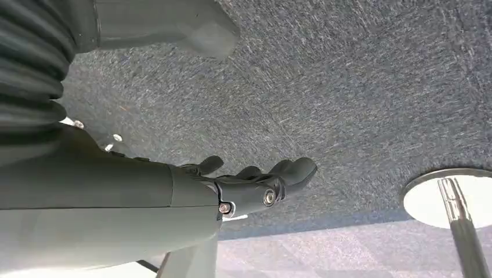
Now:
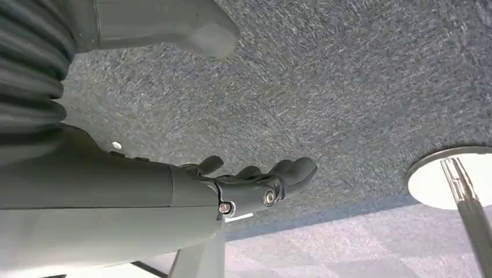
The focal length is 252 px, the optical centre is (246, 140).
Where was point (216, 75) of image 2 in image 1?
[222, 77]
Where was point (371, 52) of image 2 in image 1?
[377, 69]
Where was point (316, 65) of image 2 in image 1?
[322, 77]
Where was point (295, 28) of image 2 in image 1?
[304, 39]
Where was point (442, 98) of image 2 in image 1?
[444, 118]
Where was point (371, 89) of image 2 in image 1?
[374, 104]
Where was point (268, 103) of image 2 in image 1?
[272, 110]
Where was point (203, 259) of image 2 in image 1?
[195, 257]
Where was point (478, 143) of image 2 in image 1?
[476, 166]
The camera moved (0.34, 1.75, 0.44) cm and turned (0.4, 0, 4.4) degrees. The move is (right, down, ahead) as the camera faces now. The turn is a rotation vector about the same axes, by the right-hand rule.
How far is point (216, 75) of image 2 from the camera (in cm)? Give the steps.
Match in image 1: (222, 77)
Lens distortion: small
Corrected for the turn = (222, 77) rotated by (-0.4, 0, -4.4) degrees = (217, 81)
Shift in y = 81 − 75 = 6 px, too small to triangulate
Depth by eye ≈ 72.0 cm
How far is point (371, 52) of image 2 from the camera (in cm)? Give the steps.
Match in image 1: (377, 69)
Lens distortion: small
Corrected for the turn = (377, 69) rotated by (-0.4, 0, -4.4) degrees = (371, 61)
Shift in y = 61 − 52 = 9 px, too small to triangulate
Depth by eye ≈ 58.8 cm
